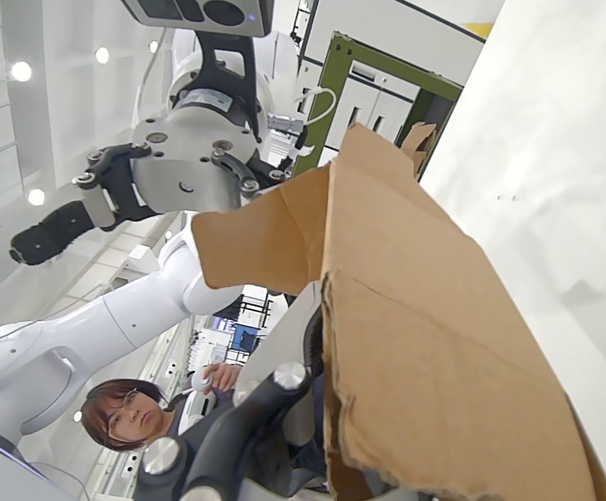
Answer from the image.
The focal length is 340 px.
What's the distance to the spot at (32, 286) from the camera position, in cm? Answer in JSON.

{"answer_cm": 476.4}

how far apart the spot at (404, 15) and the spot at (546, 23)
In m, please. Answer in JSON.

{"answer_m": 1.126}

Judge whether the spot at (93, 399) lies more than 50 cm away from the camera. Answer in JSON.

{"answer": true}

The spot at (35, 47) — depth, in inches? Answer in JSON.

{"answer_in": 166.3}

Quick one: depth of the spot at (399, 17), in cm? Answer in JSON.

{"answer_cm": 122.7}

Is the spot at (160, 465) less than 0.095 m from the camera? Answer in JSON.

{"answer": true}

